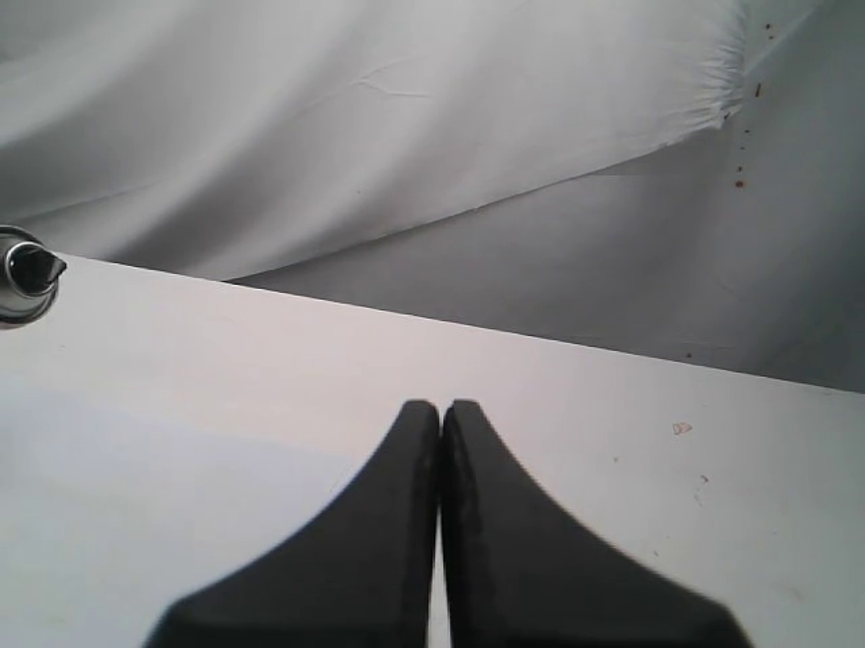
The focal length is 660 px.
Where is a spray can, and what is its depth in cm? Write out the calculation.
Pixel: (31, 270)
Edge pixels: (33, 236), (33, 320)
Size in the image = 320 − 236 = 84 px
Physical size ≈ 5.2 cm
Depth = focal length × physical size ÷ size in the image = 660 × 5.2 ÷ 84 = 40.9 cm
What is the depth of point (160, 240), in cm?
111.6
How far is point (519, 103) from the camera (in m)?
0.878
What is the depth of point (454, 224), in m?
0.976
